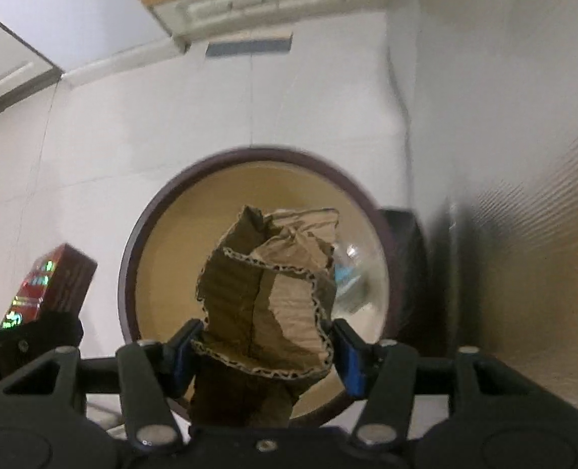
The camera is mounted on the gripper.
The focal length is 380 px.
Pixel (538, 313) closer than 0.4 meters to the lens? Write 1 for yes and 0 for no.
1
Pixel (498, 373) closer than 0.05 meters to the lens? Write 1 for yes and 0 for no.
0
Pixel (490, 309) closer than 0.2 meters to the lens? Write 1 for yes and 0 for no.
0
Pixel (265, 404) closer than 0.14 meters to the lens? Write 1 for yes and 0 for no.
1
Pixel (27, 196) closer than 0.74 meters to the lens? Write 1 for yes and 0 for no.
0
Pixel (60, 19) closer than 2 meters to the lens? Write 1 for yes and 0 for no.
1
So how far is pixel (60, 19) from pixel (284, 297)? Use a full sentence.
As the crow flies, pixel (60, 19) to pixel (284, 297) is 1.095 meters.
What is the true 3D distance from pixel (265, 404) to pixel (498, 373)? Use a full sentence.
The distance of pixel (265, 404) from pixel (498, 373) is about 0.072 meters.
